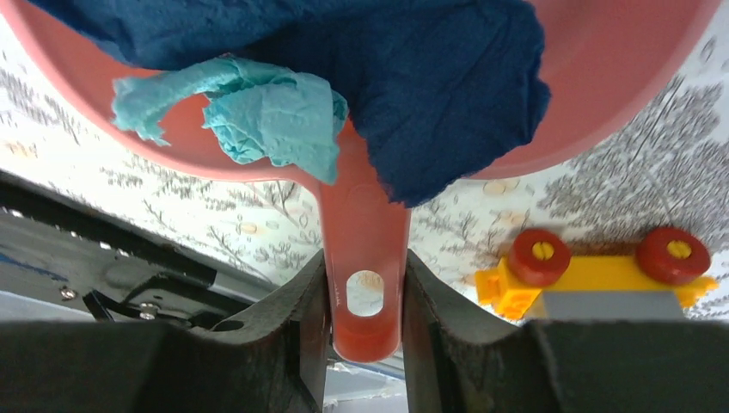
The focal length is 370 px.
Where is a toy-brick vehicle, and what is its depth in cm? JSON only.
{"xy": [602, 276], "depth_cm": 18.6}
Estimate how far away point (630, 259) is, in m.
0.190
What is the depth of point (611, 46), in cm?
8.9
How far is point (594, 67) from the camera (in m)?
0.091
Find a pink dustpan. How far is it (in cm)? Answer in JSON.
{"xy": [602, 103], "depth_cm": 8.8}
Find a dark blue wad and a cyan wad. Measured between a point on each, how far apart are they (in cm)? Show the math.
Dark blue wad: at (447, 77), depth ≈ 8.0 cm
Cyan wad: at (258, 112), depth ≈ 7.8 cm
Gap in the image plane ≈ 4.1 cm
Depth gap = 8.0 - 7.8 = 0.2 cm
Straight-line distance = √(gap in the image plane² + depth gap²) = √(4.1² + 0.2²) = 4.1 cm
